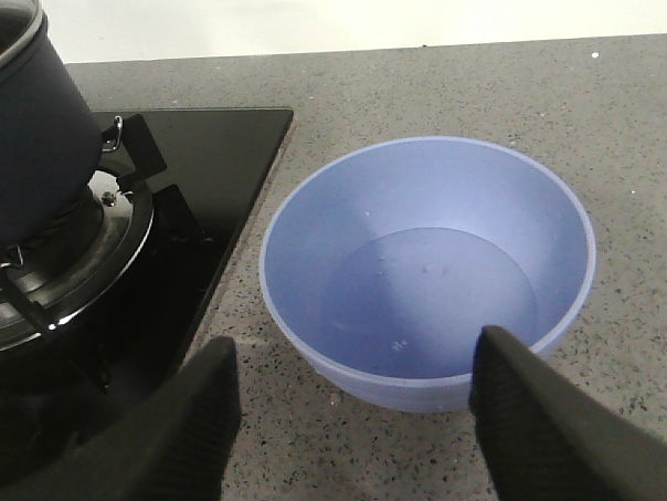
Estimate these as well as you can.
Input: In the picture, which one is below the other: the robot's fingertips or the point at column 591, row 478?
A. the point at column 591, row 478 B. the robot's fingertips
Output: A
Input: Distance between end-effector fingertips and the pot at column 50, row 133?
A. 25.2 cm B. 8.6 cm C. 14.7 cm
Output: A
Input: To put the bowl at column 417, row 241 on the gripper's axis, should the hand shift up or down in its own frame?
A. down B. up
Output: A
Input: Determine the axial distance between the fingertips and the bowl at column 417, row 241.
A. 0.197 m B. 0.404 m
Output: A
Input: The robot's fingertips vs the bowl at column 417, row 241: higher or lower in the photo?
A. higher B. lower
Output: B
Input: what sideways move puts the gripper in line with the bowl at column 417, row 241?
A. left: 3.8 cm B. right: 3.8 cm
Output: B
